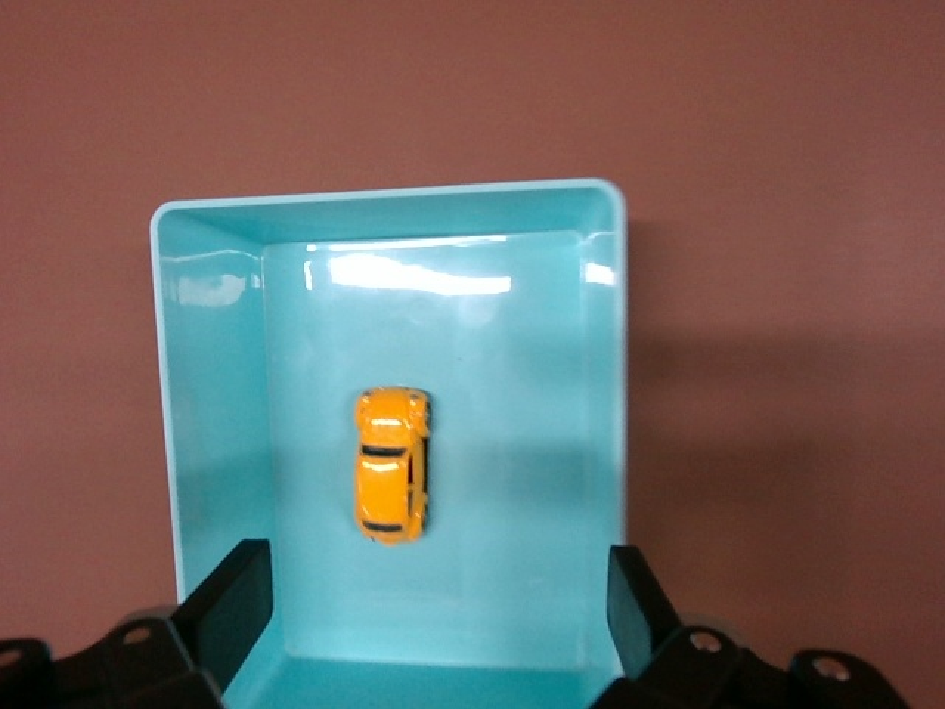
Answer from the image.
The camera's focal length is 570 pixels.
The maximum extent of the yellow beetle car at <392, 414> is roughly 3.9 inches.
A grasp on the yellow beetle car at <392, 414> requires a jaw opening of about 1.7 inches.
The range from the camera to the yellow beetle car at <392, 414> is 13.8 inches.
